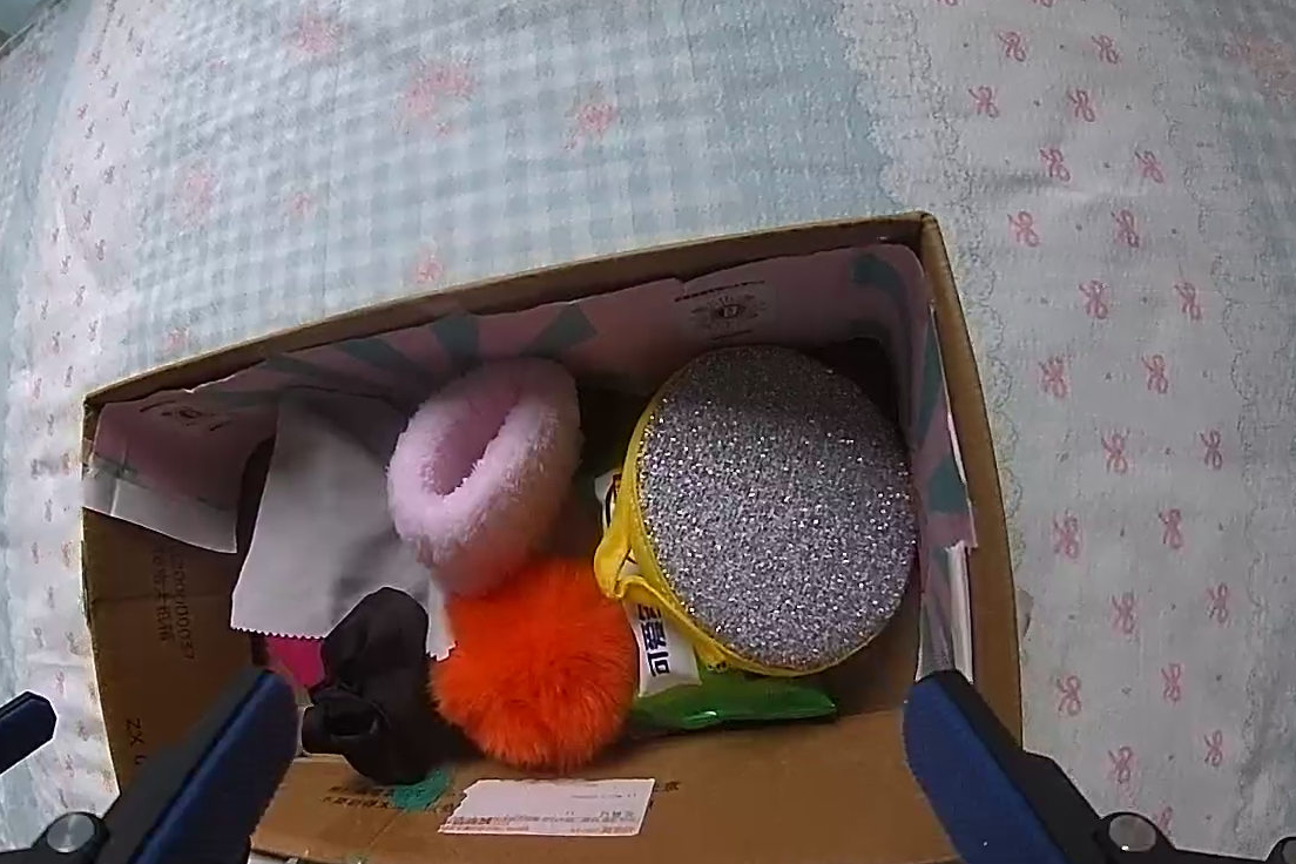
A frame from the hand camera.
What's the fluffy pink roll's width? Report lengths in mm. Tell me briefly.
It measures about 75 mm.
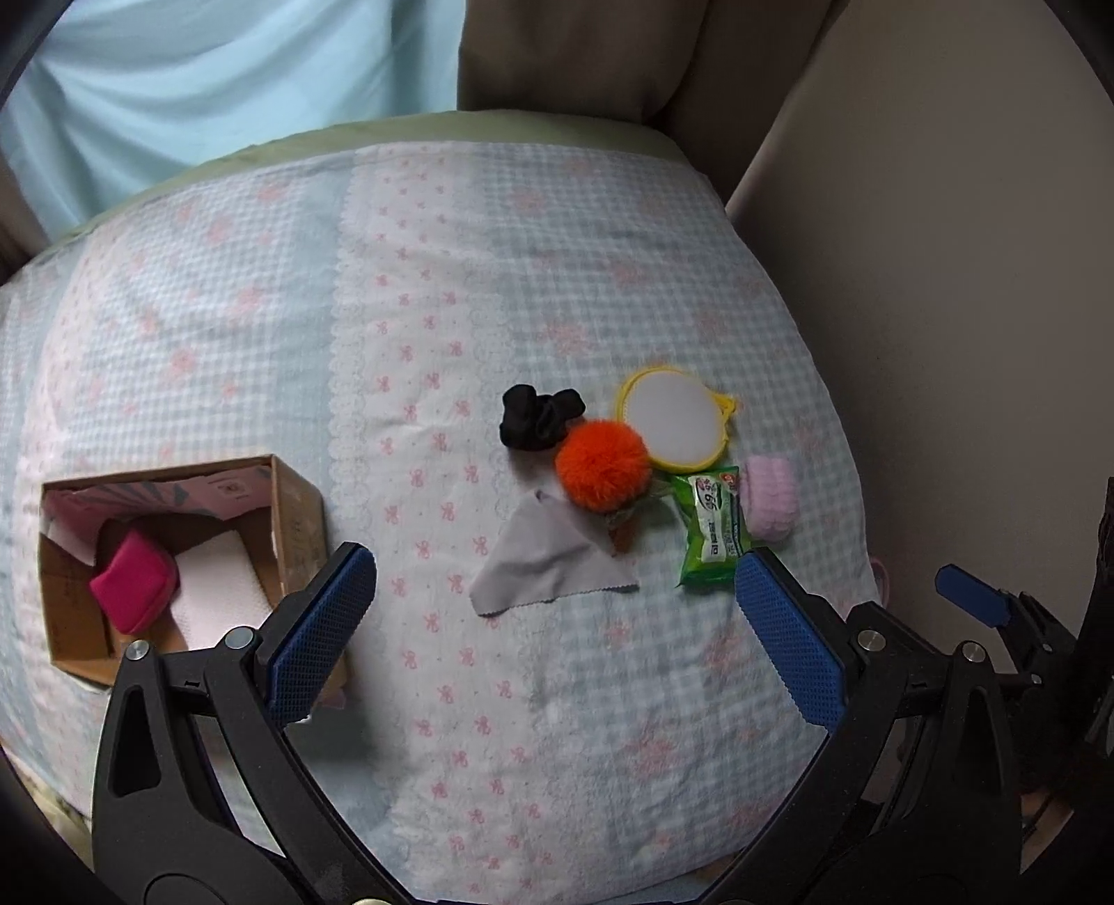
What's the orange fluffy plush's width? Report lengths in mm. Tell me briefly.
It measures about 72 mm.
